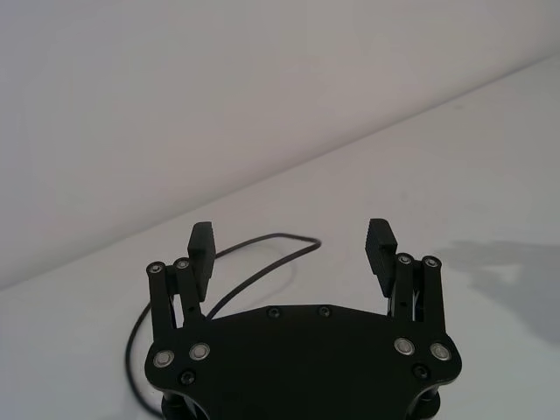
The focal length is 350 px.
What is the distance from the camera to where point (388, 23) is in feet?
1.85

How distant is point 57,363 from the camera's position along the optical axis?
0.38 m

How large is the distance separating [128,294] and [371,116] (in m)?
0.49

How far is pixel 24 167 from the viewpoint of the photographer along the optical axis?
0.43 metres

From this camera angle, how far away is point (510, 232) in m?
0.37

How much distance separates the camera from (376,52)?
1.890 ft

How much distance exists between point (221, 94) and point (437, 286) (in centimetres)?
43.6

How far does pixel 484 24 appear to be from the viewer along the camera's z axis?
62.8 cm

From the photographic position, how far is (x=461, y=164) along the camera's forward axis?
485 mm

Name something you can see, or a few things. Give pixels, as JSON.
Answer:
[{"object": "cable", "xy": [262, 273]}]

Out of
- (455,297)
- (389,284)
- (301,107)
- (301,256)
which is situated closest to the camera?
(389,284)

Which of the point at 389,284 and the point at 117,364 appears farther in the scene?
the point at 117,364

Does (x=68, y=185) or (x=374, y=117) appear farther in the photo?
(x=374, y=117)

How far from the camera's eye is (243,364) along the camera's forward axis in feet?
0.35

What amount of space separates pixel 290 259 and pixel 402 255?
27.1 centimetres

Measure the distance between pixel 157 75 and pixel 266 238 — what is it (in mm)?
261

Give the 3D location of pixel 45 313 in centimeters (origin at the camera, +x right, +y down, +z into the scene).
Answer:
(-30.9, 13.5, 45.0)

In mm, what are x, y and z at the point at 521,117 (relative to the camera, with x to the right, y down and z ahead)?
(386, -149, 542)
